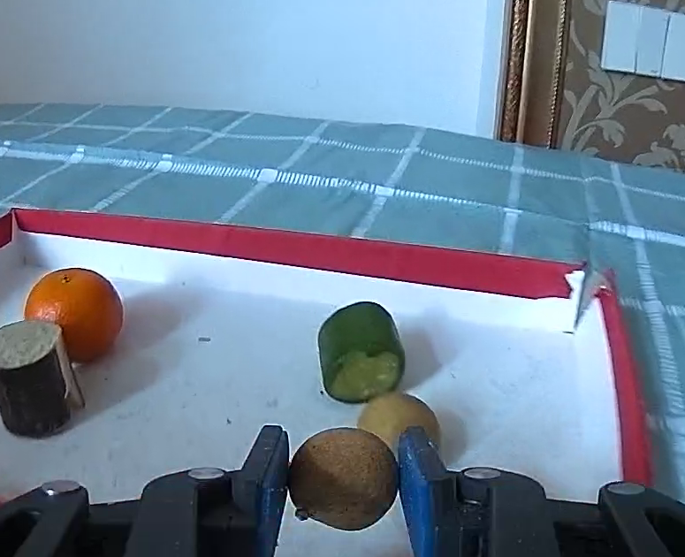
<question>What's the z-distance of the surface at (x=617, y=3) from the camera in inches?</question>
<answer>It's about 28.7 inches away.</answer>
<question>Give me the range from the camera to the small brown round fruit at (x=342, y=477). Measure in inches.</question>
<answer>The depth is 4.7 inches.</answer>
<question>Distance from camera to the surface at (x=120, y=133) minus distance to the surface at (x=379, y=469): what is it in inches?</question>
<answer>About 18.9 inches.</answer>
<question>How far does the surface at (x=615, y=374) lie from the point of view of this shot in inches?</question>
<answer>Maybe 9.5 inches.</answer>
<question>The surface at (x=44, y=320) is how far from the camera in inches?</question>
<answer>Close to 9.5 inches.</answer>
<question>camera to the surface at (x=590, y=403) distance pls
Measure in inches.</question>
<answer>Roughly 10.1 inches from the viewpoint.</answer>
